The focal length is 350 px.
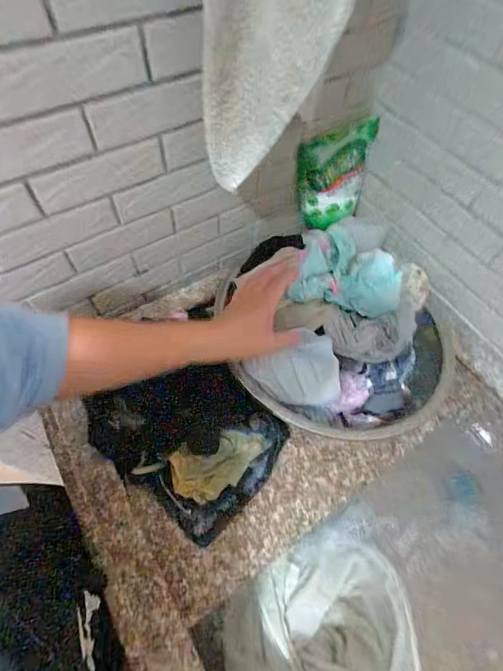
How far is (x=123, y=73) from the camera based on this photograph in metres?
0.354

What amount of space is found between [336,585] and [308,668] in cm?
10.4

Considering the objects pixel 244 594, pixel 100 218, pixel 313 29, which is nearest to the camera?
pixel 313 29

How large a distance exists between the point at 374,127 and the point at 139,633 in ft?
2.475

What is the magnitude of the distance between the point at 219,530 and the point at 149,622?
0.119 metres

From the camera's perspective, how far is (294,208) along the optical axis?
64.8 cm

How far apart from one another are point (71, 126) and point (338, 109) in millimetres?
387

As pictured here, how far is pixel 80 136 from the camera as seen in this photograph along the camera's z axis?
1.164 feet

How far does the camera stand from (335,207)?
0.652 meters

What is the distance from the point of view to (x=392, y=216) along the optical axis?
66.5cm

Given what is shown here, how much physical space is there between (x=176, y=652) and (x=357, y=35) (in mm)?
739

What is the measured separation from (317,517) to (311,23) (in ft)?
1.783

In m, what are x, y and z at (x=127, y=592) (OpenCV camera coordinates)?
(-0.137, 0.283, 0.390)

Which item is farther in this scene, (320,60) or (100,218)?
(100,218)

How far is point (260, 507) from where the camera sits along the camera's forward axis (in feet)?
1.594

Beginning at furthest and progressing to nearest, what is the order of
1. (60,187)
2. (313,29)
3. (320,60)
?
1. (60,187)
2. (320,60)
3. (313,29)

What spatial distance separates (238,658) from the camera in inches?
18.80

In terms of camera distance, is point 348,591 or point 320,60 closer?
point 320,60

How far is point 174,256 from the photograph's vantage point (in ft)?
1.872

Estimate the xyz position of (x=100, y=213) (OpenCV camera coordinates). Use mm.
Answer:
(-183, -148, 429)

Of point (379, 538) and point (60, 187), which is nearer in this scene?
point (60, 187)

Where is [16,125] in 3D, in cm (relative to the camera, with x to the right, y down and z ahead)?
(-21.1, -18.8, 31.7)

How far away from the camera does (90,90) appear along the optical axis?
330mm
